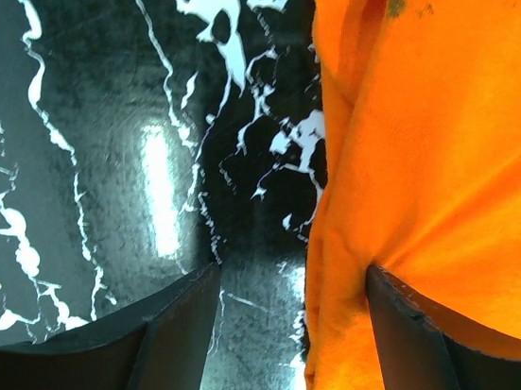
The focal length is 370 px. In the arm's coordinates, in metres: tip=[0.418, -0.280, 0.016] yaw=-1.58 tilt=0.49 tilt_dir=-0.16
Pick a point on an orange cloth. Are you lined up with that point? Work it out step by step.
Orange cloth: pixel (460, 100)
Where the gripper would land: (289, 270)
Offset right in the image ≈ 0.054 m
Offset up in the image ≈ 0.070 m
Image right, in the arm's axes = (cos(yaw), sin(yaw)) = (cos(-1.58), sin(-1.58)) = (-0.009, -1.000)
Image up, in the arm's axes = (-sin(yaw), cos(yaw)) = (1.000, -0.009)
Move = offset right × image right + offset up × image up = 0.054 × (-0.009, -1.000) + 0.070 × (1.000, -0.009) = (0.070, -0.055) m
New position = tip + move = (0.418, -0.280) + (0.070, -0.055) = (0.488, -0.335) m
Length of the move = √(0.070² + (-0.055)²) = 0.089 m
Lined up (within 0.02 m)? 0.089 ≥ 0.02, so no
